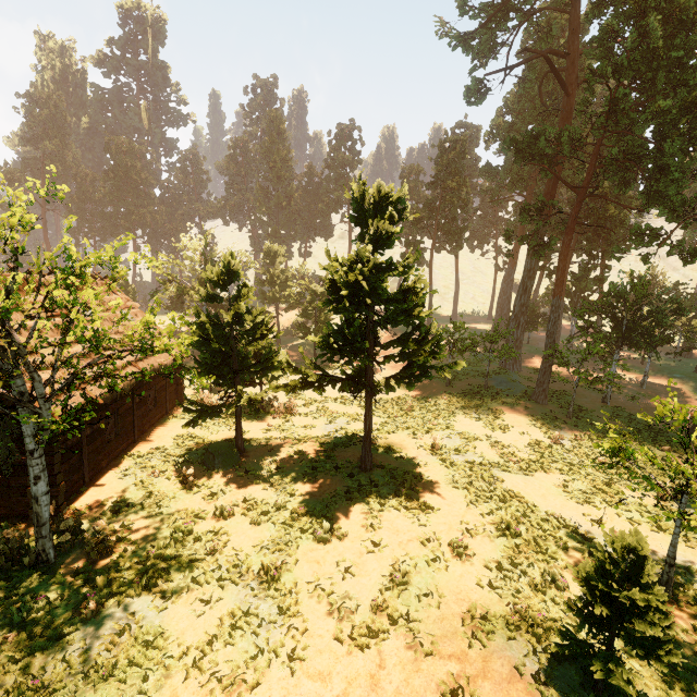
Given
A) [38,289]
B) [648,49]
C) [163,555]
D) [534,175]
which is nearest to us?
[38,289]

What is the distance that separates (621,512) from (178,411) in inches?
895

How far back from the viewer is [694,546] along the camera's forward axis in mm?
11133

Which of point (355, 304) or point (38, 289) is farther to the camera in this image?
point (355, 304)

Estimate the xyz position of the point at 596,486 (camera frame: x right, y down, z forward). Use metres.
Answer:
(10.34, 5.75, 14.55)

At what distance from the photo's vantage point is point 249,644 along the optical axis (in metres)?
8.07

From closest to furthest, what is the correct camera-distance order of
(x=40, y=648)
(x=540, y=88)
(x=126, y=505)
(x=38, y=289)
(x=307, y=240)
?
(x=40, y=648) < (x=38, y=289) < (x=126, y=505) < (x=540, y=88) < (x=307, y=240)

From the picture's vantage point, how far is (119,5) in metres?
68.9

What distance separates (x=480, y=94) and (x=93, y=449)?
40756mm

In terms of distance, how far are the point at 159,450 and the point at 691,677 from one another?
18.8 meters

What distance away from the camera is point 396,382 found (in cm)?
1333

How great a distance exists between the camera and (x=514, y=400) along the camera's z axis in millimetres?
25172

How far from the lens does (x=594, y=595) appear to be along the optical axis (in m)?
6.90

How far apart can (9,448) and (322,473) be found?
1050cm

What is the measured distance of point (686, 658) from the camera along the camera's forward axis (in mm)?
7984

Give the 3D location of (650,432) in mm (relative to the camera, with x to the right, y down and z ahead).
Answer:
(18766, 5241, 21641)

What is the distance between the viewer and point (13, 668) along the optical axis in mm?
7273

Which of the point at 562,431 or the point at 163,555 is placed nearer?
the point at 163,555

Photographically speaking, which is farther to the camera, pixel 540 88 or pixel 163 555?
pixel 540 88

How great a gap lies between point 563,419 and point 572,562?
549 inches

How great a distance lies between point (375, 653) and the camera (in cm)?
792

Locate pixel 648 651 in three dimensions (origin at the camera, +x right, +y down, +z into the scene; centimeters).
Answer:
(550, 556, 639)

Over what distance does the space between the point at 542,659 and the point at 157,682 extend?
326 inches
